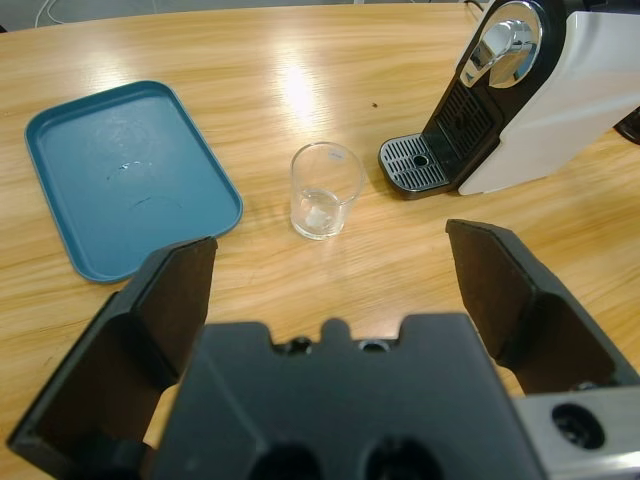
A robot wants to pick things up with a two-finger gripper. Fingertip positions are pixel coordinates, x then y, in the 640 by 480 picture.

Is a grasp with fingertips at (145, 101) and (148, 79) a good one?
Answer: Yes

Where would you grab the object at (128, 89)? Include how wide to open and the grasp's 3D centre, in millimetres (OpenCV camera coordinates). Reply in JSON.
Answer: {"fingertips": [[192, 149], [215, 141]], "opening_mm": 29, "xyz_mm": [-149, -138, 361]}

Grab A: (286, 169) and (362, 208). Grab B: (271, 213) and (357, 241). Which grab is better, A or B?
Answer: A

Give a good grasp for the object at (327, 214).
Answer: [[282, 175], [366, 199]]

